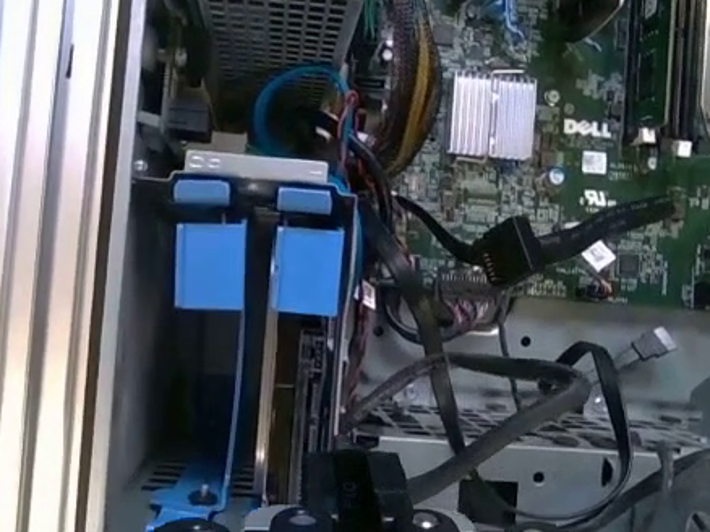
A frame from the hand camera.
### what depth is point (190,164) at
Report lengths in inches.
about 7.6in

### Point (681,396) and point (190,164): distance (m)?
about 0.308m

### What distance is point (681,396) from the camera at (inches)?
about 14.5in

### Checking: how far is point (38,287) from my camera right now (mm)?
about 338mm

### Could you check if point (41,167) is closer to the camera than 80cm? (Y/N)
Y

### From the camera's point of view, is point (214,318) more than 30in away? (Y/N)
N

